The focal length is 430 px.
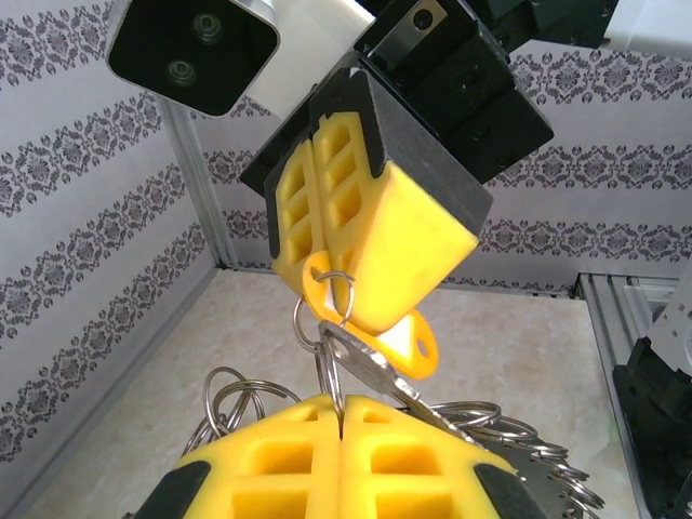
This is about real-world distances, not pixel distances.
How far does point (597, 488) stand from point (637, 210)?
0.427 meters

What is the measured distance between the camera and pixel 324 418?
0.259ft

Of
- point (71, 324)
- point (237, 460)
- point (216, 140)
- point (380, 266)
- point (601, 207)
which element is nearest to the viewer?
point (237, 460)

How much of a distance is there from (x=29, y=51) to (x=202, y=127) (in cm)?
29.4

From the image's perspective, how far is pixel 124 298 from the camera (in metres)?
0.729

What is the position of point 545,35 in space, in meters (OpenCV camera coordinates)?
(0.093, -0.103, 0.190)

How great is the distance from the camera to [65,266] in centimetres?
61.9

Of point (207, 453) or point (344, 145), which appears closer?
point (207, 453)

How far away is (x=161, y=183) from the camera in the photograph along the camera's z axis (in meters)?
0.791

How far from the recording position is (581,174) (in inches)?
25.85

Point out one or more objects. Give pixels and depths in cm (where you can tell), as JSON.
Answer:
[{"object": "keyring", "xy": [541, 460]}, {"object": "key", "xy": [366, 360], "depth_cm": 9.2}]

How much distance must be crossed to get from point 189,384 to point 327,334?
0.646 metres

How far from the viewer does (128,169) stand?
2.341 ft

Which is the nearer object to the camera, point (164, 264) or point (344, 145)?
point (344, 145)

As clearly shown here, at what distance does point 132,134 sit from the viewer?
28.15 inches

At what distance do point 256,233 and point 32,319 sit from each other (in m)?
0.444

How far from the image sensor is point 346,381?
2.060 feet

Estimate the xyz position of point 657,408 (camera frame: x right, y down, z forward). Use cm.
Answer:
(35.1, 16.0, 46.3)
